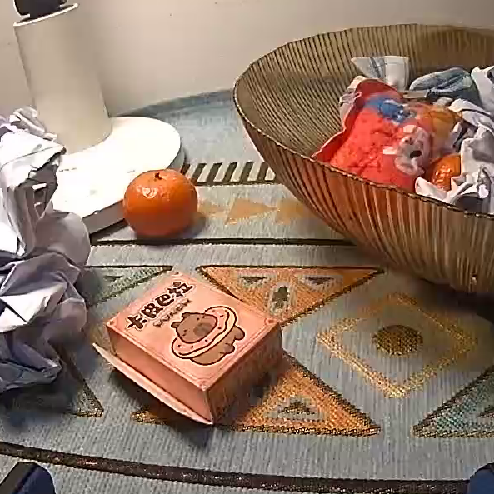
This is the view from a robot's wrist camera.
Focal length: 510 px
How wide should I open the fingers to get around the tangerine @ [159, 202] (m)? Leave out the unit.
0.039

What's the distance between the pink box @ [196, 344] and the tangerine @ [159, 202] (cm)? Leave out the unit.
9.8

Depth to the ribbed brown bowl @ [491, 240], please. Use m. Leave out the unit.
0.133

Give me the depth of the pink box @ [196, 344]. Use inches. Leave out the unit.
7.0

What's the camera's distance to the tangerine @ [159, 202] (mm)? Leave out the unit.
245

